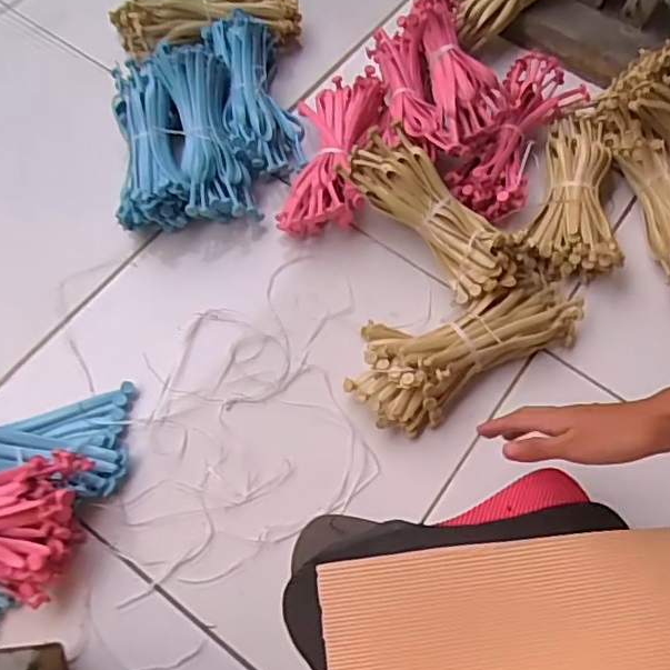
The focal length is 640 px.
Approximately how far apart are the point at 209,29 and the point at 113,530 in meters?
0.568

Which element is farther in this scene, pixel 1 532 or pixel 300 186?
pixel 300 186

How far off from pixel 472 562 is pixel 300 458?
196mm

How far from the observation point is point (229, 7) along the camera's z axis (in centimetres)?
75.4

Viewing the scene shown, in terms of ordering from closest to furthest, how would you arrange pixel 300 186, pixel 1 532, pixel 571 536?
pixel 571 536 < pixel 1 532 < pixel 300 186

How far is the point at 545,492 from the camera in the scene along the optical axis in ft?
1.673

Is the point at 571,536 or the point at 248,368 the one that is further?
the point at 248,368

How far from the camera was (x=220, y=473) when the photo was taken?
23.02 inches

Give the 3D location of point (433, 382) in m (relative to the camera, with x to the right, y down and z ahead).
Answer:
(0.091, 0.044, 0.583)

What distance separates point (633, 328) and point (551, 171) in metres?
0.193

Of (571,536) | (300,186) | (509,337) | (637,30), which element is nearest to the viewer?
(571,536)

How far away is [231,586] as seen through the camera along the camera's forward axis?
552 millimetres

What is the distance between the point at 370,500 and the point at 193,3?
1.963ft

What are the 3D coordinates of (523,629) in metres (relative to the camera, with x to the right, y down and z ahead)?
(0.134, 0.208, 0.448)

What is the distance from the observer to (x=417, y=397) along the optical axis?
0.582m

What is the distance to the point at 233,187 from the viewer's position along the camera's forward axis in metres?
0.663

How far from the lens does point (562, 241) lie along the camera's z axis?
644 millimetres

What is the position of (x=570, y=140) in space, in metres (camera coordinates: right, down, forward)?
(0.271, -0.224, 0.716)

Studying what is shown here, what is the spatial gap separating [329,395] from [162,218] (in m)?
0.250

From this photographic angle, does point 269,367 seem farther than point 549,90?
No

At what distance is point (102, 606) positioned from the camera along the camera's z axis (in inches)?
21.39

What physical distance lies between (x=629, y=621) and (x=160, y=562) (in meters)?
0.374

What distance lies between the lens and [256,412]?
612mm
